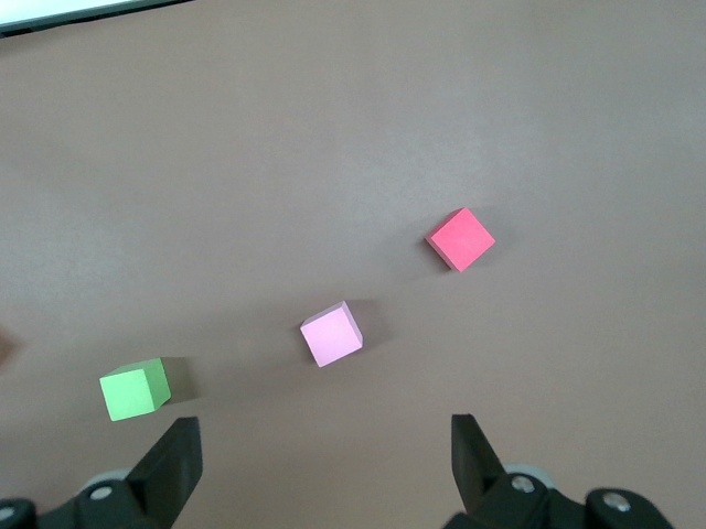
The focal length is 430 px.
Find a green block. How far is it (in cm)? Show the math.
Pixel: (136, 388)
Endpoints: (128, 364), (142, 413)
Span in pixels = √((142 − 128)² + (413 − 364)²) = 51 px
Real span ≈ 6.8 cm
Depth = focal length × real span ÷ span in pixels = 430 × 6.8 ÷ 51 = 57.3 cm
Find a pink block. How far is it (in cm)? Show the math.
Pixel: (332, 333)
Endpoints: (309, 345), (356, 322)
Span in pixels = √((356 − 309)² + (345 − 322)²) = 52 px
Real span ≈ 6.8 cm
Depth = focal length × real span ÷ span in pixels = 430 × 6.8 ÷ 52 = 56.2 cm
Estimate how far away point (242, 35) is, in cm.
57.9
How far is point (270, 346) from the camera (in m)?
0.62
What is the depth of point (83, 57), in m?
0.59
